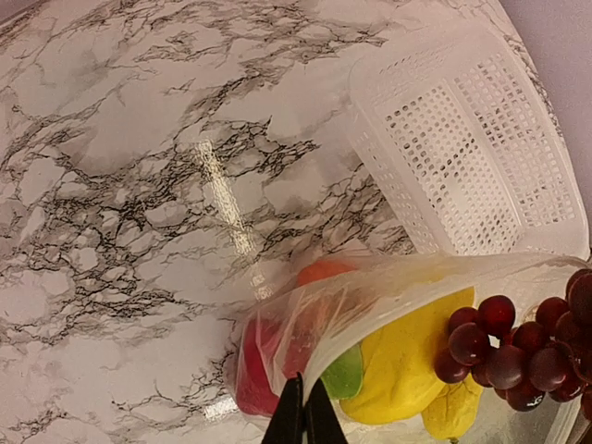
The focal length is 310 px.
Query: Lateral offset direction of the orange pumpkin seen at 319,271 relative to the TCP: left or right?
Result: right
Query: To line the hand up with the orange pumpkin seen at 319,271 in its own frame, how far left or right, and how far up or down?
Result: 1.4 cm to the right; 6.4 cm down
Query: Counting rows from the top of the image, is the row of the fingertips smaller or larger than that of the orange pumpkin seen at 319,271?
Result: larger
